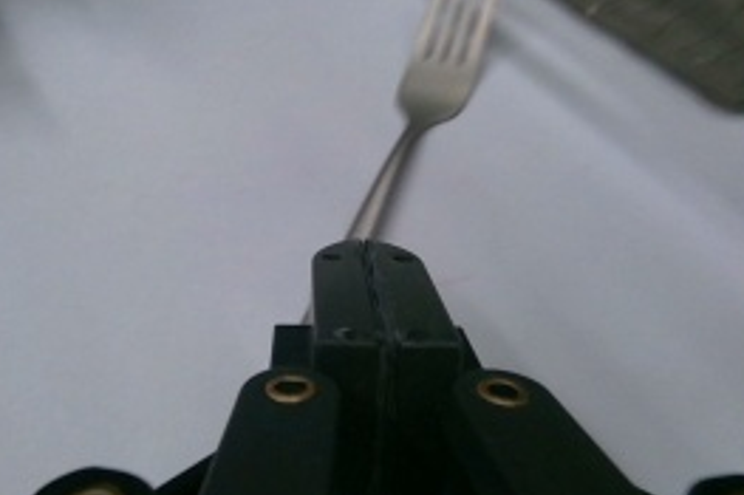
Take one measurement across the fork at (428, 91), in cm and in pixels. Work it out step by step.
Physical size: about 2.3 cm
Edges: (403, 82), (464, 104)
Size in pixels = sqrt((464 - 403)^2 + (104 - 82)^2) = 65 px
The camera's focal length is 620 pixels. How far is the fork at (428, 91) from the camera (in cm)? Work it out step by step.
Distance = focal length * physical size / size in pixels = 620 * 2.3 / 65 = 21.9 cm
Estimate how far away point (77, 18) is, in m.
0.257
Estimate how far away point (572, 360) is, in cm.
15.4
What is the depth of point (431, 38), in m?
0.218
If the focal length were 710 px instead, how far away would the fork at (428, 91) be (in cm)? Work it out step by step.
Distance = focal length * physical size / size in pixels = 710 * 2.3 / 65 = 25.1 cm
